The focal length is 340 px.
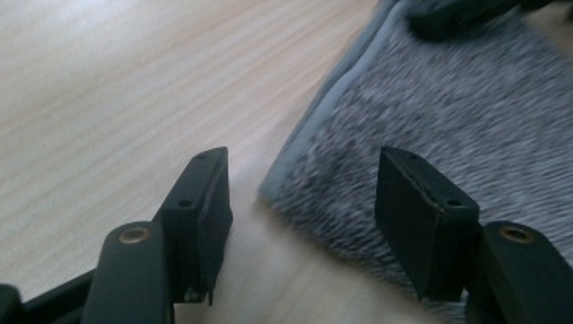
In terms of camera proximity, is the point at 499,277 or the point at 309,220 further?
the point at 309,220

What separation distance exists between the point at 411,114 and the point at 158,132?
0.313 feet

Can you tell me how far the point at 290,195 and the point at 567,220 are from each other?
9.6cm

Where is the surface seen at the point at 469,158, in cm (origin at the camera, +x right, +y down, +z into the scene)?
(6.8, -0.2, 12.9)

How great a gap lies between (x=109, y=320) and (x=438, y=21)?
0.168m

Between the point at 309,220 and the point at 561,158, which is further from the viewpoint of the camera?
the point at 561,158

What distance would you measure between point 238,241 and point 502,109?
0.416 feet

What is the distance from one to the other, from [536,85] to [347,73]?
0.096 meters

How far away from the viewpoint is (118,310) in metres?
0.050

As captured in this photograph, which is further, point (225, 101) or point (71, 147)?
point (225, 101)

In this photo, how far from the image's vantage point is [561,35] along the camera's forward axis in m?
0.202

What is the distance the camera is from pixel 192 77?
0.441ft

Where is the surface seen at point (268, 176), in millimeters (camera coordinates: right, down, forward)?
(-7, 5, 121)

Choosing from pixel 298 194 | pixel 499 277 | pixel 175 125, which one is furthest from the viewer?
pixel 175 125

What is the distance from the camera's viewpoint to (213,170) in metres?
0.086

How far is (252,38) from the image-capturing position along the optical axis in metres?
0.150

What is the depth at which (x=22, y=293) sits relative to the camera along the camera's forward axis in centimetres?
9.2

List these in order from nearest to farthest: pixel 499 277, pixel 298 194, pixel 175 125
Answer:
pixel 499 277
pixel 298 194
pixel 175 125

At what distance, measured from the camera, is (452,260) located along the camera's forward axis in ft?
0.234

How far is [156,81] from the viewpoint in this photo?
0.427 ft

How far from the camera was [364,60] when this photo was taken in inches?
5.86

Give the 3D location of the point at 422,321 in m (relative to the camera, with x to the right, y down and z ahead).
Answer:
(0.044, 0.051, 0.113)

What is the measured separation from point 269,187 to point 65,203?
0.065 m
